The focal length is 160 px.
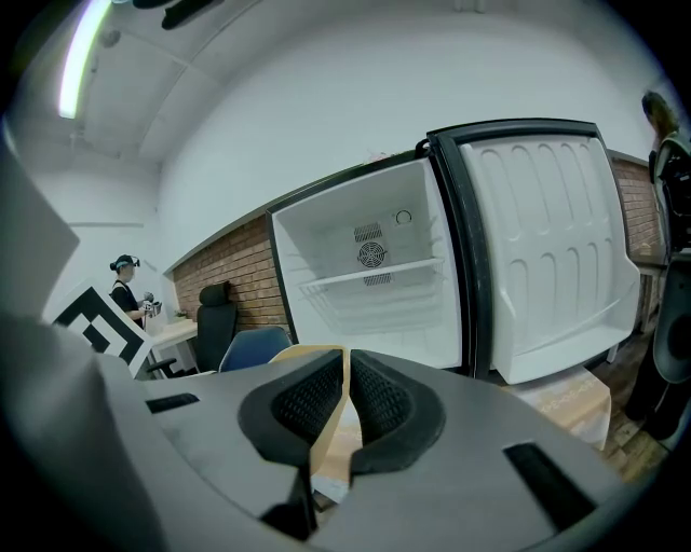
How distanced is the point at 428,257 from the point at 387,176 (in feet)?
0.889

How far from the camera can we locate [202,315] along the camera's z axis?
3.405 feet

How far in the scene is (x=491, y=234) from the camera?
0.614 feet

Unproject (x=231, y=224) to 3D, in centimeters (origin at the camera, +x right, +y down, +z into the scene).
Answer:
(-72.2, -29.5, 87.6)

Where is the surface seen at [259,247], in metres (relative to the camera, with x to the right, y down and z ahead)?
(-0.559, -0.157, 0.967)

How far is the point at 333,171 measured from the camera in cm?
62.3

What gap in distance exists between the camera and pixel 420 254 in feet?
1.530

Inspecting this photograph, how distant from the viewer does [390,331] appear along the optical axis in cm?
51.0

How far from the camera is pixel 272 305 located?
979mm

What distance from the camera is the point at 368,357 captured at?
3.59 inches

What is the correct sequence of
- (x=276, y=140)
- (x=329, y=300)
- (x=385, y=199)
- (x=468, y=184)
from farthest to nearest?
(x=276, y=140)
(x=329, y=300)
(x=385, y=199)
(x=468, y=184)

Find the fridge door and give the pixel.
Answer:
(550,249)

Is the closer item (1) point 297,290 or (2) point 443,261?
(2) point 443,261

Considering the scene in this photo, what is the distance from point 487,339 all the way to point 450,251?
0.531 ft

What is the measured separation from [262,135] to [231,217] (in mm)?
522

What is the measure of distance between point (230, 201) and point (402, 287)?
1073mm

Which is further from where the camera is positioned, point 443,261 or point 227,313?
point 227,313

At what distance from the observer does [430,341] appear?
0.393 metres
